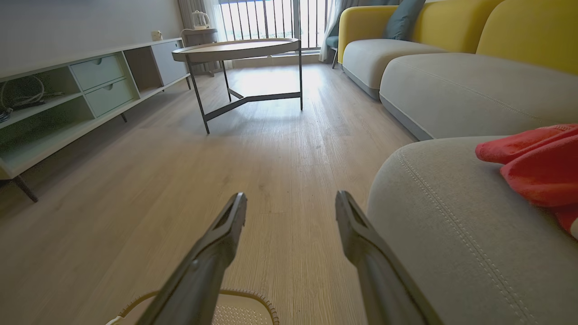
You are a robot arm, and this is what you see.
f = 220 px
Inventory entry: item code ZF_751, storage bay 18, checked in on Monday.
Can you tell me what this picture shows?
A living room with a wooden floor, a grey and yellow sofa, a round coffee table and a low cabinet, seen from between two dark gripper fingers.
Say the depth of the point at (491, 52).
46.9 inches
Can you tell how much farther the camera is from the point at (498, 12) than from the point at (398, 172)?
29.2 inches
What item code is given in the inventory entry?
ZF_751
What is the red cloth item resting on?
The grey sofa seat
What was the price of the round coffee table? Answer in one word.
Unknown
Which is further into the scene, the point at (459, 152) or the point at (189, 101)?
The point at (189, 101)
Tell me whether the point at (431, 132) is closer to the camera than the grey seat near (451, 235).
No
